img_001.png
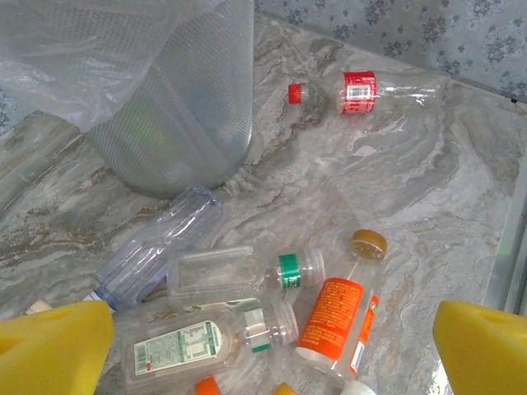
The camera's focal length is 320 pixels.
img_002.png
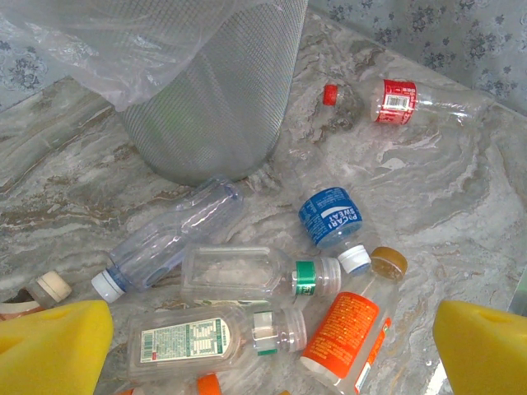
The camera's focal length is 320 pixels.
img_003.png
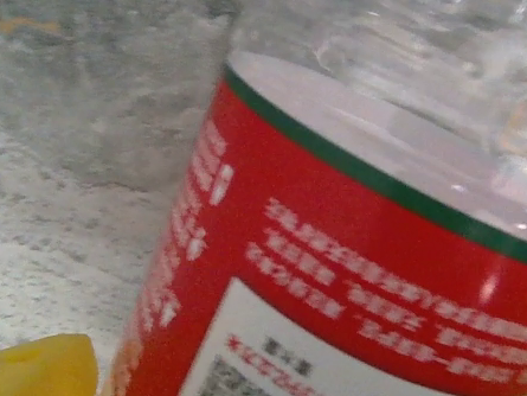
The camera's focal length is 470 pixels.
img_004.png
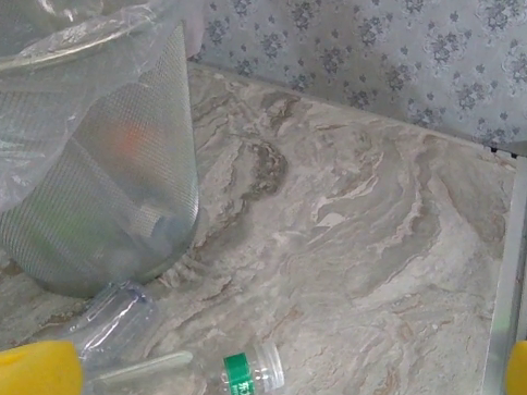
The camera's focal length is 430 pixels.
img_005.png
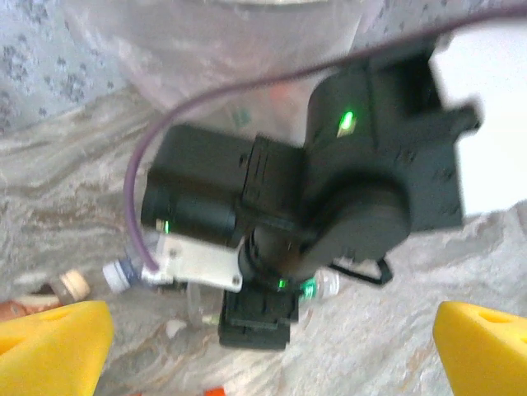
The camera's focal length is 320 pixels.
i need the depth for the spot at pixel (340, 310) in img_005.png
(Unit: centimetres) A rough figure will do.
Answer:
About 37 cm.
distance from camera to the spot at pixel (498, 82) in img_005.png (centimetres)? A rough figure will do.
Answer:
About 11 cm.
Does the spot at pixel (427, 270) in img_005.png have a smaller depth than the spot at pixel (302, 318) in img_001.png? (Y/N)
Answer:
N.
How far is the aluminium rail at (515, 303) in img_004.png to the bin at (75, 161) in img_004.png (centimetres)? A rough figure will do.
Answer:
About 45 cm.
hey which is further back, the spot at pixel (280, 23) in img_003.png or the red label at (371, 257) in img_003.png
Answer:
The spot at pixel (280, 23) in img_003.png.
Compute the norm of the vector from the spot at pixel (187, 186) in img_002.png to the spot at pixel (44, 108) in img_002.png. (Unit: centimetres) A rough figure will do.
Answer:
About 27 cm.
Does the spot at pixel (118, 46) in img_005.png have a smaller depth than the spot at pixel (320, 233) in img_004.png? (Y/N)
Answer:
Y.
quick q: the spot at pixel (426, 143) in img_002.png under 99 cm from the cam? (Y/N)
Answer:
Y.
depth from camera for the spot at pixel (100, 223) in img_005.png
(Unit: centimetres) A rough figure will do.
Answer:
About 42 cm.
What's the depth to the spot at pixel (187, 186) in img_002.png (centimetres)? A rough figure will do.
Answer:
About 43 cm.
